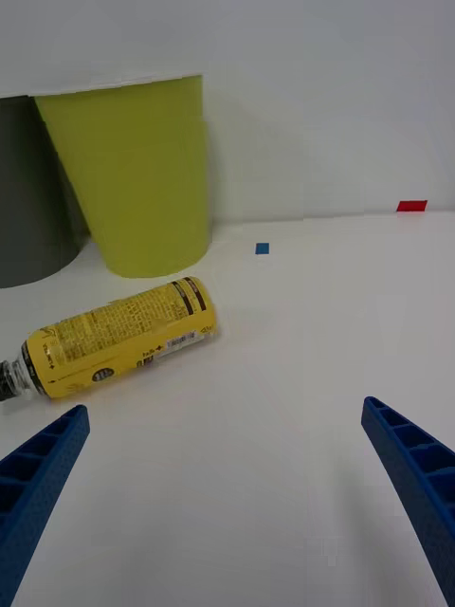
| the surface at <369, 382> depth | 31.3cm |
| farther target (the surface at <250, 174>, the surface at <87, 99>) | the surface at <250, 174> |
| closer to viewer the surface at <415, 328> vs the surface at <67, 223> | the surface at <415, 328> |
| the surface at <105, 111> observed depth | 36.9cm |
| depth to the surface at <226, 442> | 27.8cm |
